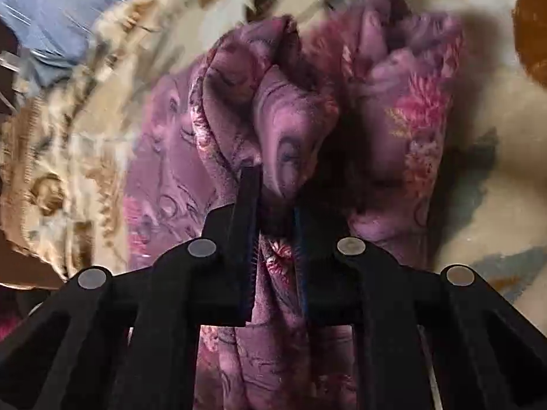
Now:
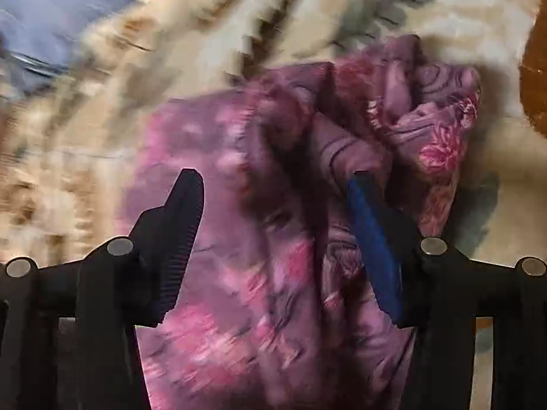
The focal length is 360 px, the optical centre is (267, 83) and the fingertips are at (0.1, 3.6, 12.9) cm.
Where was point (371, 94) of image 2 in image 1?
[346, 47]
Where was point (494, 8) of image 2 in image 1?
out of view
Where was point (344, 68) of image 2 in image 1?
[326, 26]
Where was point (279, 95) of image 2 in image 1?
[236, 49]
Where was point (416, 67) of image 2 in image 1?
[396, 19]
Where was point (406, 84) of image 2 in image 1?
[382, 34]
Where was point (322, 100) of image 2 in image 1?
[280, 53]
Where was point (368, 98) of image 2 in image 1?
[343, 52]
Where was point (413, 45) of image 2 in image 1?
out of view
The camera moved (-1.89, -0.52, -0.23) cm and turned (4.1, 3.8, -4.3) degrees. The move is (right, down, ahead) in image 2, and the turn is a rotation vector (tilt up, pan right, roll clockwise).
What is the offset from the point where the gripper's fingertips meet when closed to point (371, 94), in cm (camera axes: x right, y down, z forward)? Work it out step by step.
Same point in image 1: (346, 47)
Lens distortion: small
Corrected for the turn = (346, 47) rotated by (-4.1, -3.8, 4.3) degrees = (323, 78)
Parallax in x = 323 − 371 = -48 px
Pixels from centre = 323 − 267 = 56 px
Depth = (focal length × move right − pixels from centre × move ahead) ÷ parallax = (360 × (-1.89) − 56 × (-0.23)) ÷ (-48) = (-680.4 − (-12.88)) ÷ (-48) = -667.52 ÷ (-48) = 13.9 cm
Right of the camera = (x − centre x) × depth ÷ focal length = (371 − 267) × 13.9 ÷ 360 = 4.0 cm
Down from the camera = (y − centre y) × depth ÷ focal length = (94 − 83) × 13.9 ÷ 360 = 0.4 cm
Offset = (right, down, depth) − fingertips = (4.0, 0.4, 13.9) − (0.1, 3.6, 12.9) = (3.9, -3.2, 1.0) cm
Between the fingers? no
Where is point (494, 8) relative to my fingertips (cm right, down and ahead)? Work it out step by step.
Same point in image 1: out of view, so can't triangulate
Depth by eye ≈ 15.5 cm
Right of the camera ≈ 11.6 cm
Down from the camera ≈ -3.8 cm
Offset = (right, down, depth) − fingertips = (11.6, -3.8, 15.5) − (0.1, 3.6, 12.9) = (11.5, -7.4, 2.6) cm
Between the fingers? no
